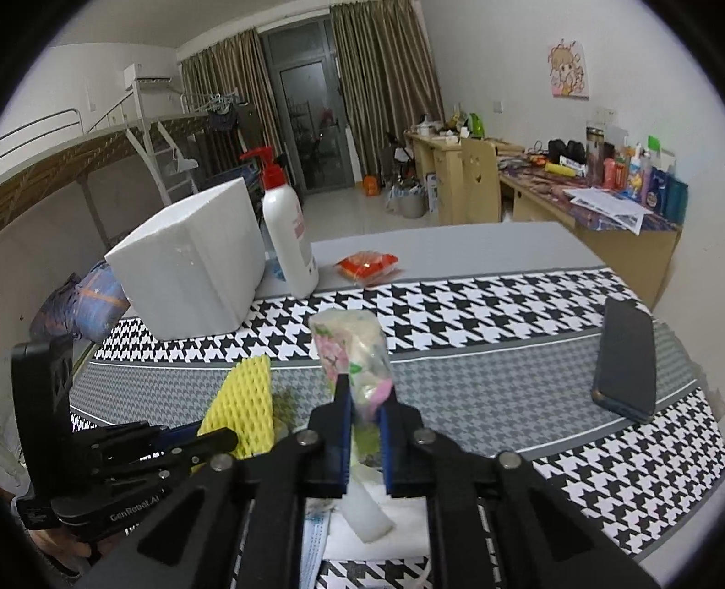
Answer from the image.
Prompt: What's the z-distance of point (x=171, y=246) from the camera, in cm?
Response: 25.2

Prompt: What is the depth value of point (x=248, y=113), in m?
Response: 2.710

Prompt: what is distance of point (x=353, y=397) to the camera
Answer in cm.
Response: 10.3

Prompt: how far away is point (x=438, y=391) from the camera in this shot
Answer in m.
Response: 0.218

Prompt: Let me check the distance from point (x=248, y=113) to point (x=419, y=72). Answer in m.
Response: 2.168

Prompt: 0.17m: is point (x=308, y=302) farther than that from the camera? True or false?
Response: True.

